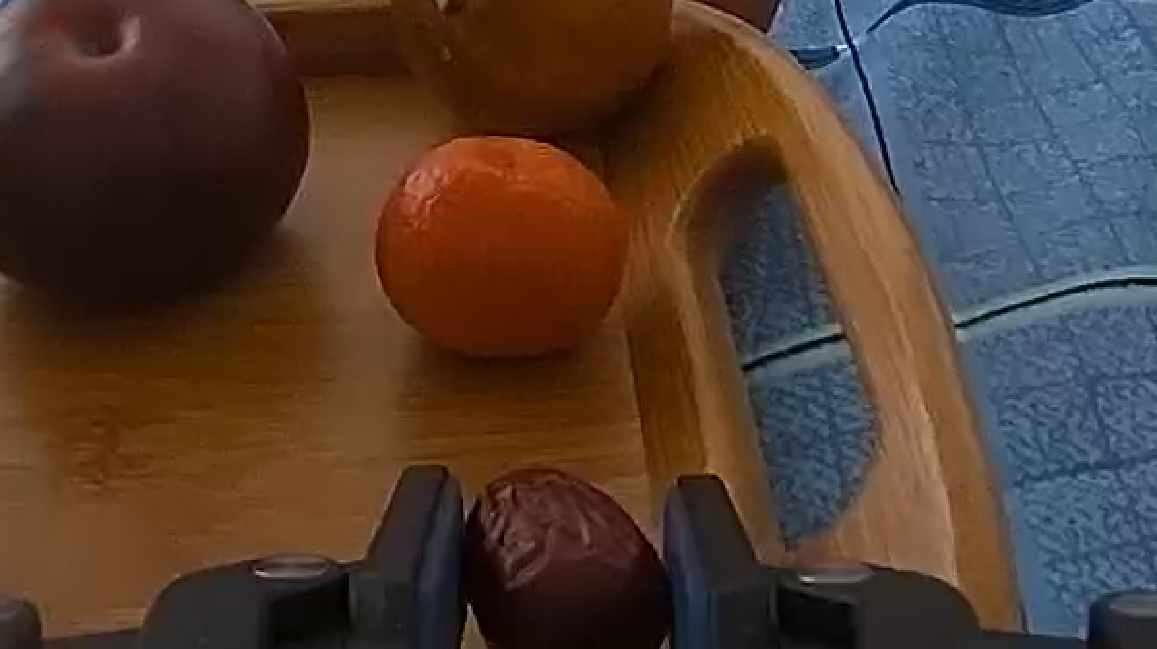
gripper opening for the small orange located at (500, 241): 3.7 centimeters.
straight-line distance the small orange located at (500, 241) to the dark purple fruit located at (123, 128): 6.2 centimeters.
